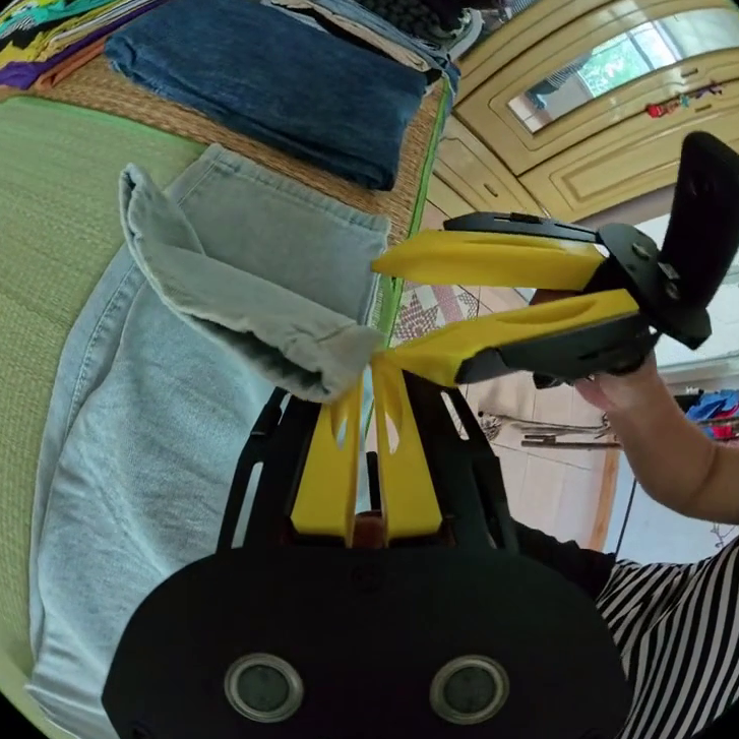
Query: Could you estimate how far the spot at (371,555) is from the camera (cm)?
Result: 5.2 centimetres.
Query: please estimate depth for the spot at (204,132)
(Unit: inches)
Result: 7.5 inches.
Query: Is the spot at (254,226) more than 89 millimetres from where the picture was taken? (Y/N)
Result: Y.
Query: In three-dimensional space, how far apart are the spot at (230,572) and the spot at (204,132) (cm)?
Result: 33.4 centimetres.
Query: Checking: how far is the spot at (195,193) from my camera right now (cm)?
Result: 18.6 centimetres.
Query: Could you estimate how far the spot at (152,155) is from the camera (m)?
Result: 0.166 metres.
